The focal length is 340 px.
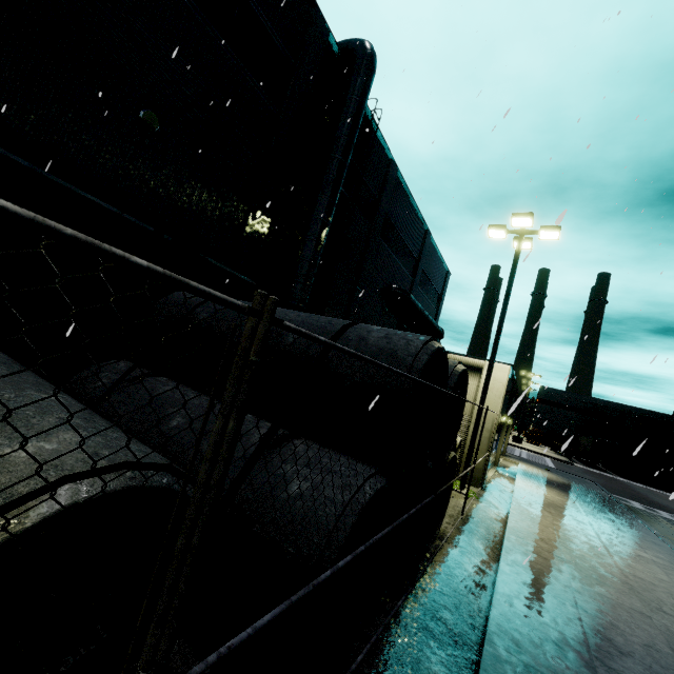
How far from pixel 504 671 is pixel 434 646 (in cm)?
78

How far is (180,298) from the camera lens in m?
6.79

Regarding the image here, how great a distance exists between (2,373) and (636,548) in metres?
15.9

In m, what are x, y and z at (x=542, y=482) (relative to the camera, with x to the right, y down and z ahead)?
(11.20, 7.93, 18.33)

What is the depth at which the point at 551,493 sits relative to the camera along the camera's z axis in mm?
15891

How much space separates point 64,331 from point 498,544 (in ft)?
38.1

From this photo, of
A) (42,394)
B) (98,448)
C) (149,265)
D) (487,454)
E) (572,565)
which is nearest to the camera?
(149,265)

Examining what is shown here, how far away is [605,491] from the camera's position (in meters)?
22.1

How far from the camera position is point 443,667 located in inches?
156

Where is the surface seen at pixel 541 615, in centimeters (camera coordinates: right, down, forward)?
(317, 431, 521)

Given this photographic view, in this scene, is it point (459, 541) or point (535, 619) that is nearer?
point (535, 619)

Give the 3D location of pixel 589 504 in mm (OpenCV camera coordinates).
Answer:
(11747, 7823, 15695)

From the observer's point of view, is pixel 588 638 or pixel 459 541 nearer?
pixel 588 638

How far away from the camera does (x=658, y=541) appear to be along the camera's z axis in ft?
40.4

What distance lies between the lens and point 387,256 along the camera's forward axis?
20.9 meters

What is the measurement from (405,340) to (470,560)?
540cm

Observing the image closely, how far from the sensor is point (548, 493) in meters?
15.7

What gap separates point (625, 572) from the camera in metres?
8.15

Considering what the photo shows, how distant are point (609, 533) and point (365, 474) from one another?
1304cm

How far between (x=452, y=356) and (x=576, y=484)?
14623 millimetres

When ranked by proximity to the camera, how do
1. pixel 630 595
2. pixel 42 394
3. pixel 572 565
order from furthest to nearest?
pixel 572 565 → pixel 630 595 → pixel 42 394

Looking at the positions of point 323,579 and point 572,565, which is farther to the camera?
point 572,565

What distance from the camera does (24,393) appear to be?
2926 millimetres
